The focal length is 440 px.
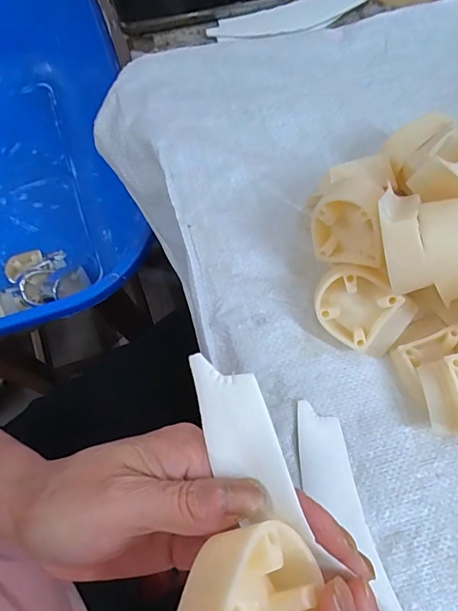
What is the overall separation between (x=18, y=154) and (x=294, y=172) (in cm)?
50.6

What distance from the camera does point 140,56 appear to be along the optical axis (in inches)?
16.03

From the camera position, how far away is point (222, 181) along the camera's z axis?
0.353m

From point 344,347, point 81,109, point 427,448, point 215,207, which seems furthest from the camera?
point 81,109

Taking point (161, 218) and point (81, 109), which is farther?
point (81, 109)

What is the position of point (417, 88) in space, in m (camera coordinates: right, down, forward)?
(0.167, -0.189, 0.398)

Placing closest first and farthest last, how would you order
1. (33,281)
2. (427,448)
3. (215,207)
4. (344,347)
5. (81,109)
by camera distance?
(427,448), (344,347), (215,207), (33,281), (81,109)

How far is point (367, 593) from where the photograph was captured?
14.3 centimetres

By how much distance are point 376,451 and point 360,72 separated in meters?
0.327

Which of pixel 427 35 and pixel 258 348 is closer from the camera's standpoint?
pixel 258 348

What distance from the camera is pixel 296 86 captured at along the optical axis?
0.392 metres

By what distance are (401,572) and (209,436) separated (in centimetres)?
16.5

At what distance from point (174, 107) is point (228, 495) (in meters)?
0.322

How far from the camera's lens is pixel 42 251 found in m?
0.639

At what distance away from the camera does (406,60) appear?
0.411m

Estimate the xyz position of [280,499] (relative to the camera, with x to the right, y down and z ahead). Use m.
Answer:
(0.019, 0.071, 0.155)

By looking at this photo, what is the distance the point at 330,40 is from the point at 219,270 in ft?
0.835

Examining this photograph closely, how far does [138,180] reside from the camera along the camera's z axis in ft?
1.265

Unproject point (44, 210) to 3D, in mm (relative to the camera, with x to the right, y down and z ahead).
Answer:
(-256, -130, 662)

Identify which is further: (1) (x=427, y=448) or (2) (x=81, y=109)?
(2) (x=81, y=109)

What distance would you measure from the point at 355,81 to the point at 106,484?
386 millimetres

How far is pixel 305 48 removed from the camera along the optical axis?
412 millimetres

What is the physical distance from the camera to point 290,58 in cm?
40.6
